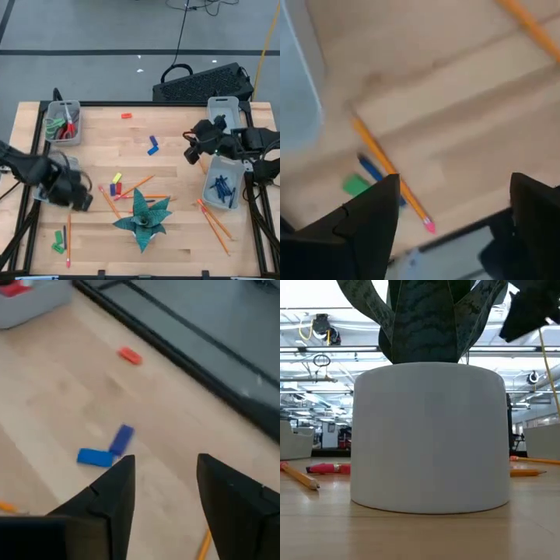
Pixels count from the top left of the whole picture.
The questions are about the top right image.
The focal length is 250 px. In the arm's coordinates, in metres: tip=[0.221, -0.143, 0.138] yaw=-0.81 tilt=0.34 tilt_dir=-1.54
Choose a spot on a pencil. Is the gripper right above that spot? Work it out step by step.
Pencil: pixel (387, 165)
Going straight down, the gripper lands at: (403, 76)
Error right in the picture ≈ -0.026 m
Error up in the picture ≈ -0.094 m
Picture right, in the arm's axes = (cos(yaw), sin(yaw)) = (cos(-0.81), sin(-0.81)) = (0.689, -0.724)
Picture up, in the arm's axes = (-sin(yaw), cos(yaw)) = (0.724, 0.689)
Move = error right × picture right + error up × picture up = -0.026 × (0.689, -0.724) + (-0.094) × (0.724, 0.689) = (-0.086, -0.046) m
Target = tip + move = (0.221, -0.143) + (-0.086, -0.046) = (0.135, -0.189) m
Distance to move = √((-0.086)² + (-0.046)²) = 0.098 m
Lined up (within 0.02 m)? 0.098 ≥ 0.02, so no
